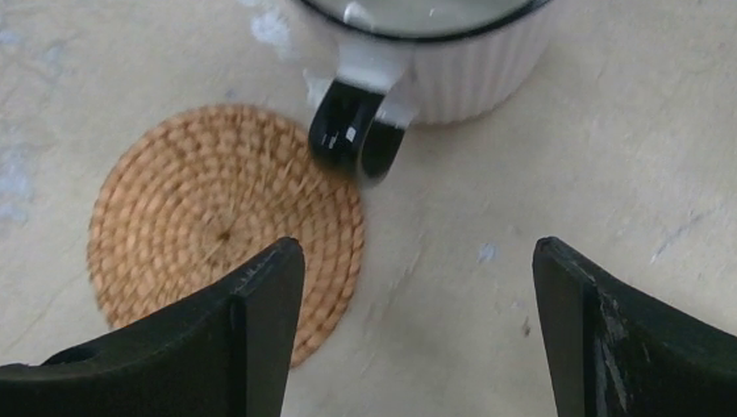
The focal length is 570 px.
[INFO] lens-to-surface at (620, 187) distance (mm): 209
[INFO] Distance (the surface at (657, 375), the surface at (620, 187)) (mm): 155
[INFO] closer to camera (the surface at (657, 375) vs the surface at (519, 368)): surface at (657, 375)
[INFO] camera depth of the surface at (319, 157) (mm): 144
